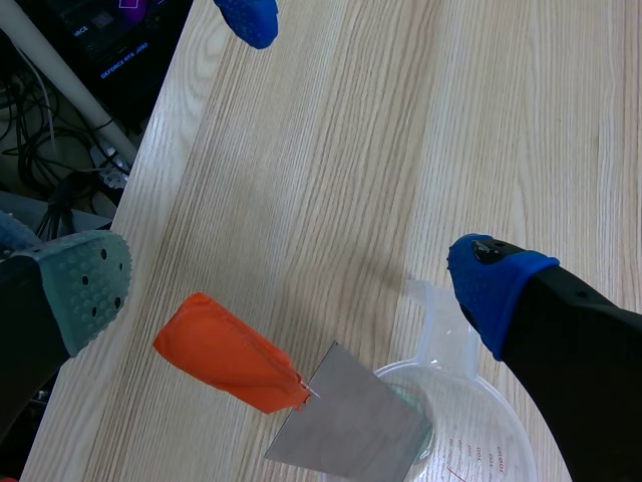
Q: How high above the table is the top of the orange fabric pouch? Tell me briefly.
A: Its top is 16.3cm up.
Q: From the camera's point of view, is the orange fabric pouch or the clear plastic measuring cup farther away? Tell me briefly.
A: Farther: the clear plastic measuring cup
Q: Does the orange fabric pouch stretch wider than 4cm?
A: no
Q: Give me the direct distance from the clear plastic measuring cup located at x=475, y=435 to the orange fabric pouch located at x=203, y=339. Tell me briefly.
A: Looks like 16.1cm.
